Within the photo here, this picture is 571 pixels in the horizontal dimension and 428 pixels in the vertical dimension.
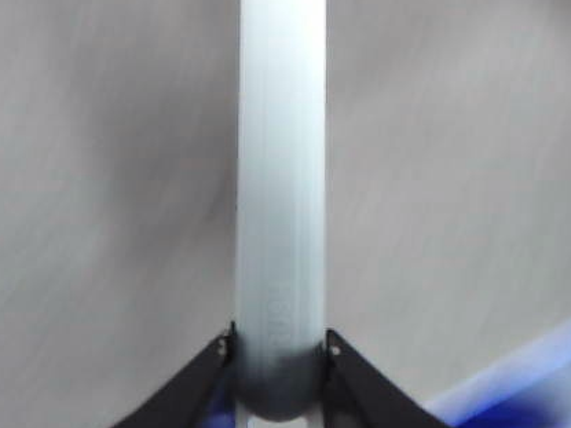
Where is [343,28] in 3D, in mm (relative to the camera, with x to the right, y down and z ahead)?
(35, -114, 385)

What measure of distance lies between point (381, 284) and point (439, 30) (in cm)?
16.4

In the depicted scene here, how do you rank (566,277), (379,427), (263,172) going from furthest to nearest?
(566,277), (263,172), (379,427)

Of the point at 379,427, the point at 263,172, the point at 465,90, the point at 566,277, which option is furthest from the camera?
the point at 465,90

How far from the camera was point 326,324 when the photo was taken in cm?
32.6

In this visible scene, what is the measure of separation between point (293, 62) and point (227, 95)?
0.25 meters

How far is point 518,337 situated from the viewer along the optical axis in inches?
12.82

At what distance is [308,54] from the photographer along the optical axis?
119 millimetres

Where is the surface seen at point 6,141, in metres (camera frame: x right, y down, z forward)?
(-0.157, -0.041, 0.352)

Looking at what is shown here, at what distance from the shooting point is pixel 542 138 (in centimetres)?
36.5

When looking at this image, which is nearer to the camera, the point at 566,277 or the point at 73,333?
the point at 73,333

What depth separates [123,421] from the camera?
92 millimetres

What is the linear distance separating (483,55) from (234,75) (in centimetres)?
15.1

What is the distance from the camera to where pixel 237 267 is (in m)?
0.12

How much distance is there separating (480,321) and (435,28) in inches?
7.09

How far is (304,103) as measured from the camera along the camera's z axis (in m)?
0.12

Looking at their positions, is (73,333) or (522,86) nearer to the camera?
(73,333)

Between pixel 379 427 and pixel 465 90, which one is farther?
pixel 465 90

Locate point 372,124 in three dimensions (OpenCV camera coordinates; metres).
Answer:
(0.050, -0.052, 0.364)

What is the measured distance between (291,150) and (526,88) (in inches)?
11.83

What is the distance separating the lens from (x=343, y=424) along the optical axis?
0.11 m

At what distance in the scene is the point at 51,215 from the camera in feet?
1.11
